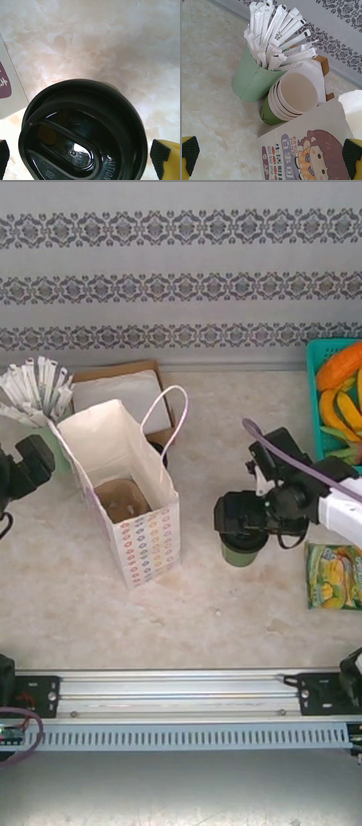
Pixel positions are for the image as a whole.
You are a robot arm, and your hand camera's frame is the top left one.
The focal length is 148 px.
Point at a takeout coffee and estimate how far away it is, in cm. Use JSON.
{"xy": [82, 131], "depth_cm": 9.5}
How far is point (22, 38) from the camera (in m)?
0.219
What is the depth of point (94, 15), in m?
0.184
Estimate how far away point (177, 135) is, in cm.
18.1
